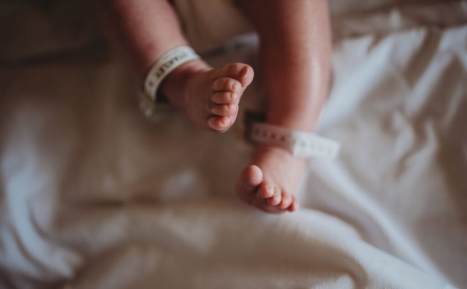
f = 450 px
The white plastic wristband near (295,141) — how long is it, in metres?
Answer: 0.045 m end to end.
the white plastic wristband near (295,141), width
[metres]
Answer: My estimate is 0.012 m.
